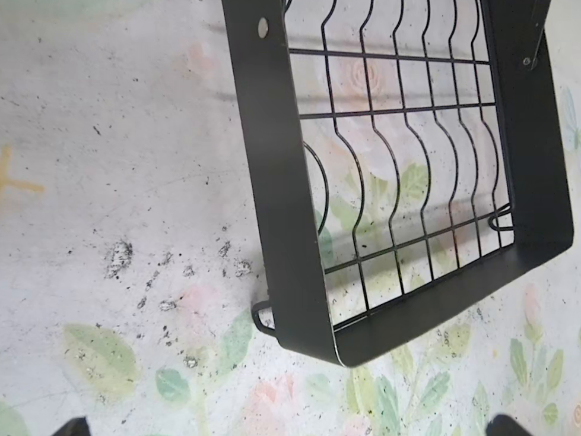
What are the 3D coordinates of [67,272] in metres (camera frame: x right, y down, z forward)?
(-0.104, 0.024, 0.188)

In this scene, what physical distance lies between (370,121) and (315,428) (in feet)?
0.676

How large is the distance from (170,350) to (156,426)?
0.035m

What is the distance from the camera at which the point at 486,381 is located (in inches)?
14.86

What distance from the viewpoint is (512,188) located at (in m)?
0.376

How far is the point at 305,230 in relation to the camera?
181mm

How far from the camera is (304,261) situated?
0.184m

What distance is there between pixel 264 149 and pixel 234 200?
0.049 m

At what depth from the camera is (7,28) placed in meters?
0.180

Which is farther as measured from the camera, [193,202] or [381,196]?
[381,196]

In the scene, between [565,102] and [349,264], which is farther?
[565,102]

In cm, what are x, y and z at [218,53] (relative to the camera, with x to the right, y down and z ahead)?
(-4.3, -9.2, 23.8)

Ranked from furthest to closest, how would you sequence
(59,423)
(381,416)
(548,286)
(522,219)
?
(548,286), (522,219), (381,416), (59,423)

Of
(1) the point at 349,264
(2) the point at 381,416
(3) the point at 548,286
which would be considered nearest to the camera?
(1) the point at 349,264

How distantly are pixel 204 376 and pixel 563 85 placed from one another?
0.558 m

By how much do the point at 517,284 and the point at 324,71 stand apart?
304mm

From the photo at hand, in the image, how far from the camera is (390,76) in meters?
0.316

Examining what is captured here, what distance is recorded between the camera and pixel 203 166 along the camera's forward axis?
0.228 meters

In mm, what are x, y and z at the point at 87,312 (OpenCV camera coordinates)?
(-97, 42, 191)

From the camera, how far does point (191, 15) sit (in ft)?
0.754

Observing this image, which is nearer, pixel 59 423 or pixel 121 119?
pixel 59 423

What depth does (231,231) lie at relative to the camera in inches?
9.31
